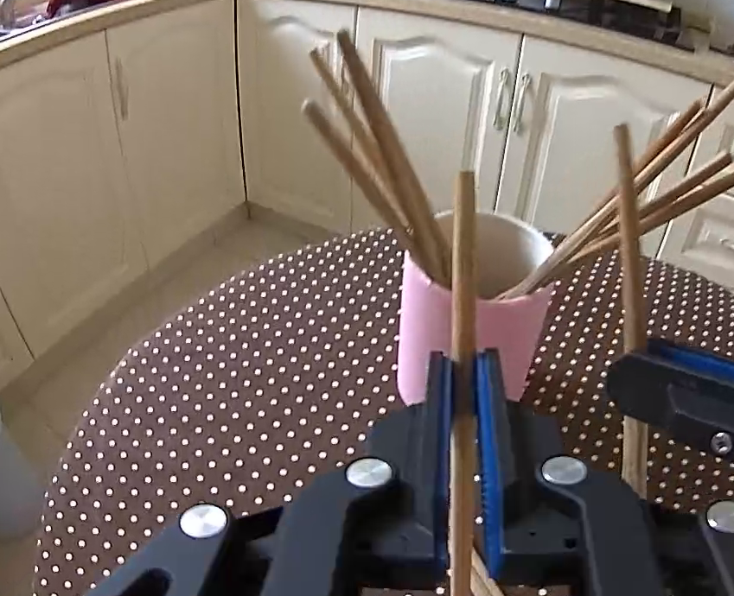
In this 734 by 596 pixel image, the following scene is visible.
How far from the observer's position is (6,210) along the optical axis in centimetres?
94.7

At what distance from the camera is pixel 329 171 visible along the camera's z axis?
1.466m

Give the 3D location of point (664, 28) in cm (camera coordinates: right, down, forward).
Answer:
(67.0, -61.5, 97.3)

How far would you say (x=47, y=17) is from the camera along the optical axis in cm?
104.4

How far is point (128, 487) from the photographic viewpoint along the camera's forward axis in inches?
11.04

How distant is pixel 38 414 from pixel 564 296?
122.1cm

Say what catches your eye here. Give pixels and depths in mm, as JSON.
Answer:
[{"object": "round table", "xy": [246, 390], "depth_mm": 340}, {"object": "pink cup", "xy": [428, 330], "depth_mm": 275}]

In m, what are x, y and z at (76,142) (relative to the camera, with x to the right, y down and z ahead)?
(-0.676, -0.325, 1.052)

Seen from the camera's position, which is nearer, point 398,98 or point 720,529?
point 720,529

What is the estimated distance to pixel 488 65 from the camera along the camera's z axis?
3.454 ft

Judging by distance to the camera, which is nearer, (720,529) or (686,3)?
(720,529)

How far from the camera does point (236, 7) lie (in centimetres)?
129.5

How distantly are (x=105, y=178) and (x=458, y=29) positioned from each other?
90.0cm

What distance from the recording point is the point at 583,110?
3.274 feet

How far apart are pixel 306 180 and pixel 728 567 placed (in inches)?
60.75

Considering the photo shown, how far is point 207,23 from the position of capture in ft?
4.083

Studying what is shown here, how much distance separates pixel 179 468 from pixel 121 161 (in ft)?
3.663

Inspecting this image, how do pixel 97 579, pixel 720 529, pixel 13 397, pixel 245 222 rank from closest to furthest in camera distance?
pixel 720 529, pixel 97 579, pixel 13 397, pixel 245 222
